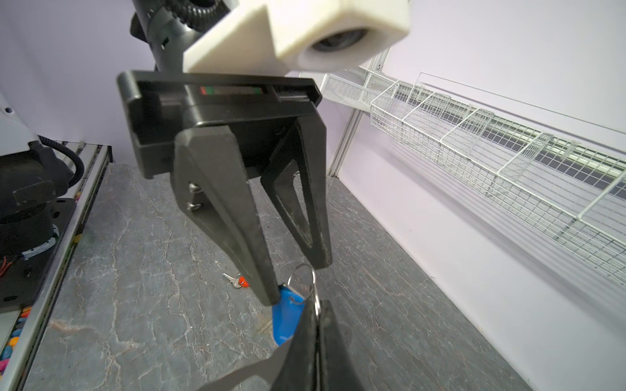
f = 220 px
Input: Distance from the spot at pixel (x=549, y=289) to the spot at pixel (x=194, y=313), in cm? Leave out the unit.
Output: 65
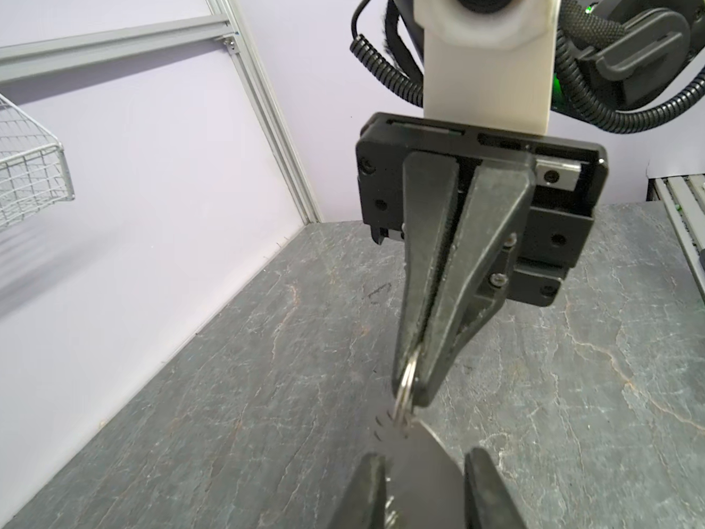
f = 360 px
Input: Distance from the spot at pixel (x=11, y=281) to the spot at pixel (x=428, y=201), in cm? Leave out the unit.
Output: 57
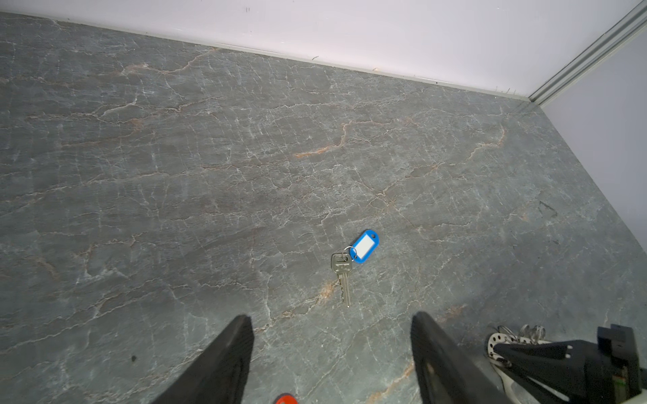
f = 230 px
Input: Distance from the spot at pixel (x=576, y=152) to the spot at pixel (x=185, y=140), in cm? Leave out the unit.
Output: 87
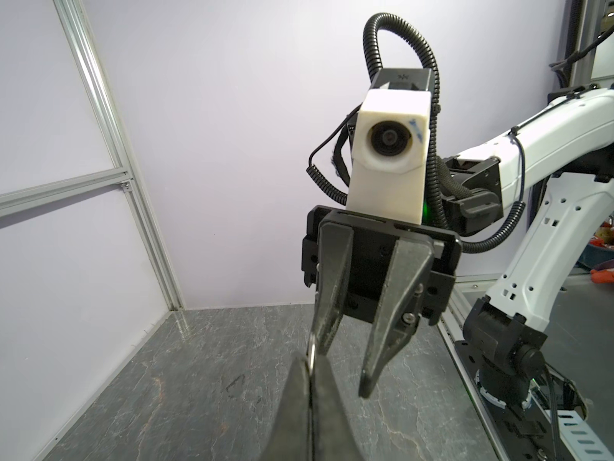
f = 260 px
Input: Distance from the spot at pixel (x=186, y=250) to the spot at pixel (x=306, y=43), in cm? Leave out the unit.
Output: 59
